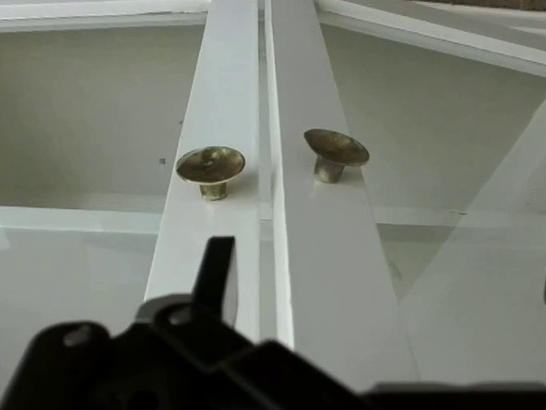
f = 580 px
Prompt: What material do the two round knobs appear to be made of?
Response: The knobs appear to be made of a brass-coloured metal.

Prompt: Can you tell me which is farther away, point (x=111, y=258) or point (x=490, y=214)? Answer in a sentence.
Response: Of the two, point (x=111, y=258) and point (x=490, y=214), the farther is point (x=490, y=214).

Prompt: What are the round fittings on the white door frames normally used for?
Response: Pulling the doors open

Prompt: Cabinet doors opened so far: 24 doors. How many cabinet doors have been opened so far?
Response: So far, 24 cabinet doors have been opened.

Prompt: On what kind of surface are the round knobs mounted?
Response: They are mounted on the white frames of a pair of glass-panelled cabinet doors.

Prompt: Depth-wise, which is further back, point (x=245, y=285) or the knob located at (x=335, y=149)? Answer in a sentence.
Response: Comparing point (x=245, y=285) with the knob located at (x=335, y=149), the object at greater depth is the knob located at (x=335, y=149).

